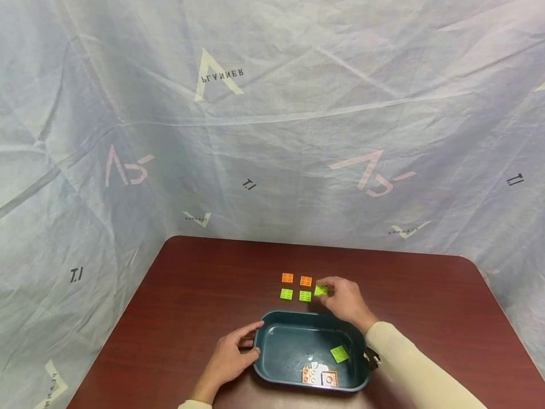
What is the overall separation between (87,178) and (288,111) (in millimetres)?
410

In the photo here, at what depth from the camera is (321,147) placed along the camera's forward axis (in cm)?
56.5

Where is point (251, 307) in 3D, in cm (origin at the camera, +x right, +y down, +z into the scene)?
(-5.8, 31.5, 74.0)

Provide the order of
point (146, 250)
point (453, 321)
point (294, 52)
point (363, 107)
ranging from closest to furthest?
1. point (294, 52)
2. point (363, 107)
3. point (453, 321)
4. point (146, 250)

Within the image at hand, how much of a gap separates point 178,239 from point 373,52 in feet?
2.718

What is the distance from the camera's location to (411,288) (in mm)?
782

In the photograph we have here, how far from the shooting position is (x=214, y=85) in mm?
493

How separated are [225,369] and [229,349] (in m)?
0.042

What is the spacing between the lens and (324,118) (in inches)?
20.42

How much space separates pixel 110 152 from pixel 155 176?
145mm

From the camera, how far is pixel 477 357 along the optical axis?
2.041 feet

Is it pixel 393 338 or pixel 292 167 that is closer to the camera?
pixel 393 338

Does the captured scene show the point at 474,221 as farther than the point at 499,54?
Yes

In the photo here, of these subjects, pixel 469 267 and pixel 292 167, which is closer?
pixel 292 167

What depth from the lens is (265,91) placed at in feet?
1.584

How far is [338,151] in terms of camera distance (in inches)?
22.67

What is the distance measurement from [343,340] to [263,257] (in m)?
0.360

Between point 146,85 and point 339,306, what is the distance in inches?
24.67

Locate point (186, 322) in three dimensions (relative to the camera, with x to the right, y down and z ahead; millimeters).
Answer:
(-226, 346, 707)

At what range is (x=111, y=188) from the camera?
59.3cm

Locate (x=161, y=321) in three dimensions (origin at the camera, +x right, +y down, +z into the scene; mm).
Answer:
(-295, 345, 713)

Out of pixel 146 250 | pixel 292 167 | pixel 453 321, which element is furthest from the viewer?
pixel 146 250

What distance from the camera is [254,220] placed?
798 millimetres
